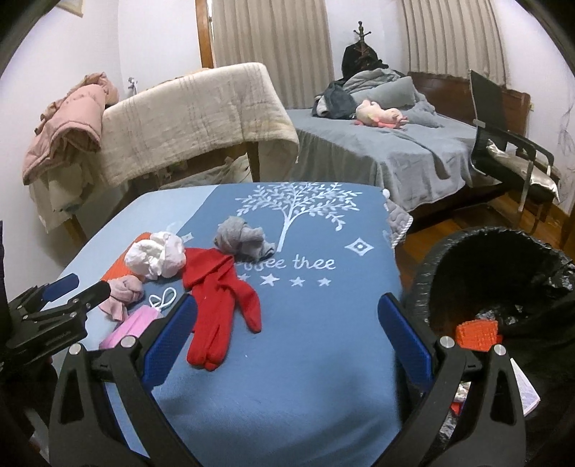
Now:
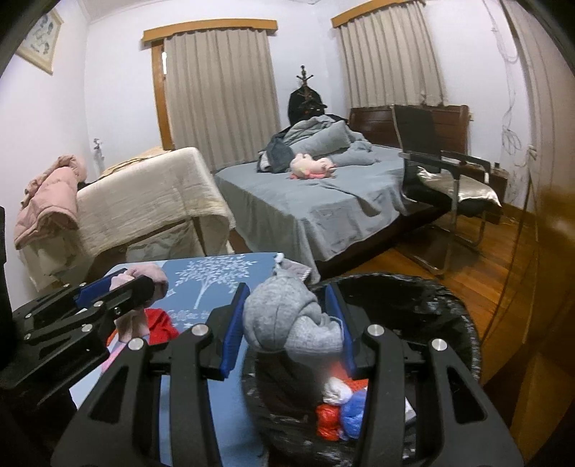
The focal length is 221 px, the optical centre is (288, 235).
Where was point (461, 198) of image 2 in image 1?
[532, 181]
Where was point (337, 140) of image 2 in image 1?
[403, 95]
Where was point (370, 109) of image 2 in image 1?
[429, 76]
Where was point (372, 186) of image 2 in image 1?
[445, 148]
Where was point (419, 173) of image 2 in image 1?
[488, 146]
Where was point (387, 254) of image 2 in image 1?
[446, 224]
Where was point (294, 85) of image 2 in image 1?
[350, 39]
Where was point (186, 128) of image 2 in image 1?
hidden
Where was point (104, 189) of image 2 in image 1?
[138, 104]
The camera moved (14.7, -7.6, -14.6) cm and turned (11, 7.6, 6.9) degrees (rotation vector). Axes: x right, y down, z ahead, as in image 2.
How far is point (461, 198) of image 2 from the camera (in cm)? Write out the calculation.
Same point in image 1: (532, 181)
Lens distortion: too large to triangulate
Depth by eye ≈ 79.3 cm
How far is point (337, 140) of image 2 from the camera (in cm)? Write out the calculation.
Same point in image 1: (403, 95)
Lens distortion: too large to triangulate
Depth by eye ≈ 156.9 cm
